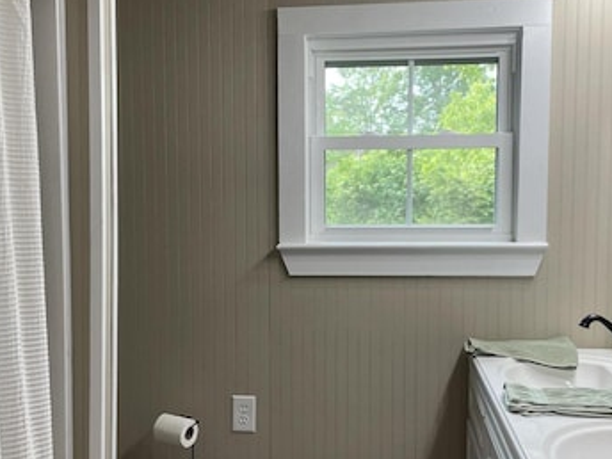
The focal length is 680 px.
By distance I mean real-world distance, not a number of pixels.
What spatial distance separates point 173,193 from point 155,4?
615 millimetres

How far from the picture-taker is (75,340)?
1.45 m

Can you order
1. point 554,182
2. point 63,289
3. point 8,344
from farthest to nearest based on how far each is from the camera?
point 554,182, point 63,289, point 8,344

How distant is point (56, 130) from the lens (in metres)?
1.41

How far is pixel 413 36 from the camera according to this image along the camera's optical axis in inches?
85.3

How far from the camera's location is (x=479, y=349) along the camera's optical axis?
81.4 inches

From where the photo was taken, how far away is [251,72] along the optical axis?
2.19 meters

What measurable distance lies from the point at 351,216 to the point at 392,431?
28.3 inches

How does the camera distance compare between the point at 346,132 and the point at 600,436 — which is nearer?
the point at 600,436

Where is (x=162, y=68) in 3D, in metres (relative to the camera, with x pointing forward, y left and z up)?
(2.22, 0.47, 0.53)

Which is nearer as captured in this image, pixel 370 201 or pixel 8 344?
pixel 8 344

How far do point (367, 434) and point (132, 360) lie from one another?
828mm

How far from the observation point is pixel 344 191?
7.43 ft

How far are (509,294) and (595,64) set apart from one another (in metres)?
0.75

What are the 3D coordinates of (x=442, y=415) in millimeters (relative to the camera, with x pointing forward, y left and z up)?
(2186, -438, -601)

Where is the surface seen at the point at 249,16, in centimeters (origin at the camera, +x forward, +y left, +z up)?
(218, 18, 68)

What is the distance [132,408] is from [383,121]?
1286mm

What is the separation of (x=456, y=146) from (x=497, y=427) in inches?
37.4

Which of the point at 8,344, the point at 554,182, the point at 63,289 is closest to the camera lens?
the point at 8,344

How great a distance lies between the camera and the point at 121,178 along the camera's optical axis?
2256 mm

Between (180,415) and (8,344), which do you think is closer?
(8,344)

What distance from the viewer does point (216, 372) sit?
2.25 m

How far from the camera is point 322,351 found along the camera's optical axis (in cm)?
222
